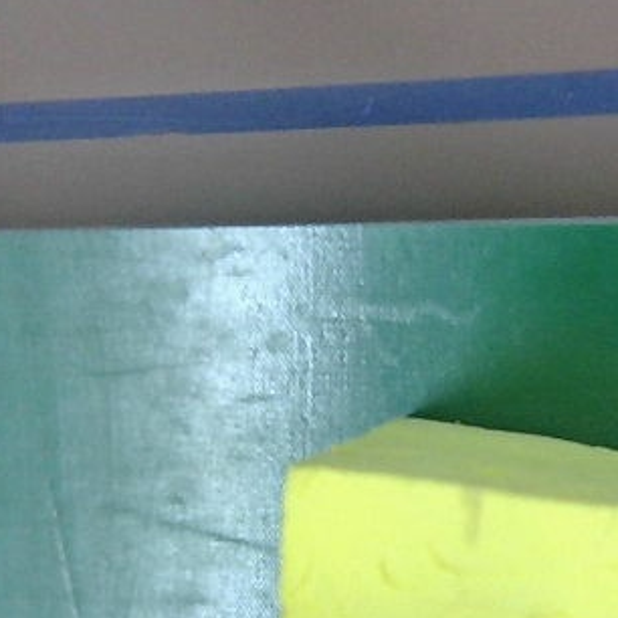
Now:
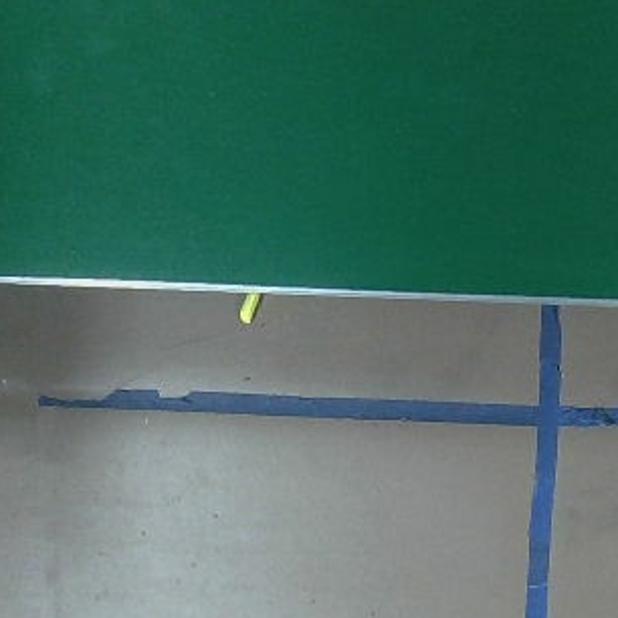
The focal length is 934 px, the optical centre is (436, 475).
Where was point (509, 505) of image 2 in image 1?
out of view
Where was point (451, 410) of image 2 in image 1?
out of view
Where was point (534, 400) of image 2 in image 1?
out of view
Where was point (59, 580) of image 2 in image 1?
out of view
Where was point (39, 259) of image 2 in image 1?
out of view
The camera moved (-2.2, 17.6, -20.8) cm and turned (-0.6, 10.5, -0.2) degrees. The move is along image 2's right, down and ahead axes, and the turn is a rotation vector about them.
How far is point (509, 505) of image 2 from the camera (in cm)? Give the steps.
Same point in image 1: out of view, so can't triangulate
Depth by eye ≈ 46.1 cm
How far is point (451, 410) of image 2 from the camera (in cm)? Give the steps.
Same point in image 1: out of view, so can't triangulate
Depth by eye ≈ 45.7 cm
